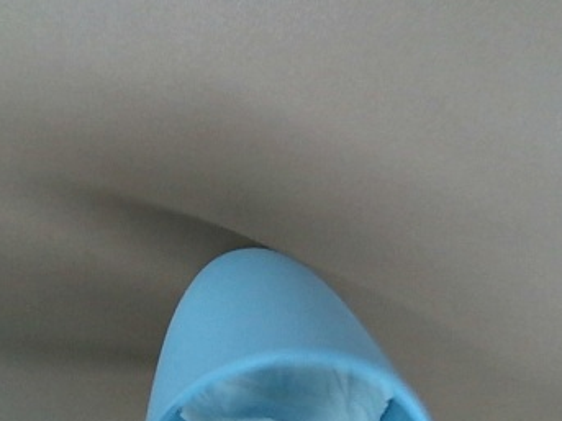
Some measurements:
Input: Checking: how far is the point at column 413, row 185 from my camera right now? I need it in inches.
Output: About 10.0 inches.
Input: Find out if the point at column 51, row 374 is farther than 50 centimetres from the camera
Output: Nope.
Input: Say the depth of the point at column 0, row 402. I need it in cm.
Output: About 25.4 centimetres.
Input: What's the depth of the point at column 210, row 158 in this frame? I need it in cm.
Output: About 23.7 centimetres.
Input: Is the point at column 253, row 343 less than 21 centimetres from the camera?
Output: Yep.
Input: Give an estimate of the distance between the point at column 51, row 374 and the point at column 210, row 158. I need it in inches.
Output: About 4.4 inches.
